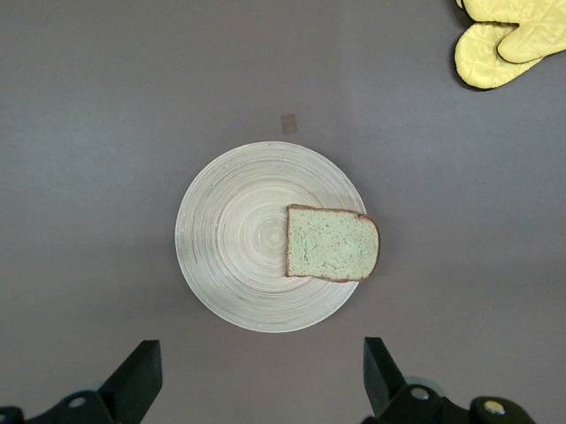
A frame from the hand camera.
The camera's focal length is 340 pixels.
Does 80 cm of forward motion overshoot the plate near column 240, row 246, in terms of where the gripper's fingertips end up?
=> yes
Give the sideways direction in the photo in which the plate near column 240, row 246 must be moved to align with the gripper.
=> right
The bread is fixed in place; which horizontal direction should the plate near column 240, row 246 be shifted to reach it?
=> right
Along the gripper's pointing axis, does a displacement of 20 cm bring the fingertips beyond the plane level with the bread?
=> no
